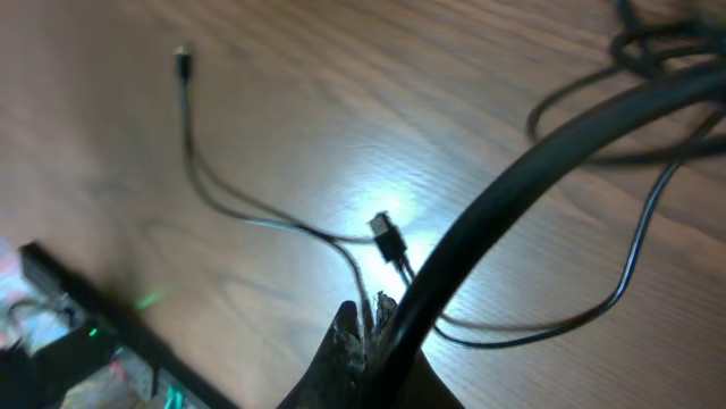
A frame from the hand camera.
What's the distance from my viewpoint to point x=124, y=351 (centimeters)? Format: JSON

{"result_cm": 46}

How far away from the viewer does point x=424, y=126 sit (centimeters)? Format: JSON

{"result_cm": 24}

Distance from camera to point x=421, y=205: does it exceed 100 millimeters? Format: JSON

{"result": true}

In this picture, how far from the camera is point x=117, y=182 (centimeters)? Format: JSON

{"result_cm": 41}

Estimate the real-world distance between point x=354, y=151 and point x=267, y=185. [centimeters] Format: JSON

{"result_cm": 9}

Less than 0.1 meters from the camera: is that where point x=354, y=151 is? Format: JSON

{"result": false}

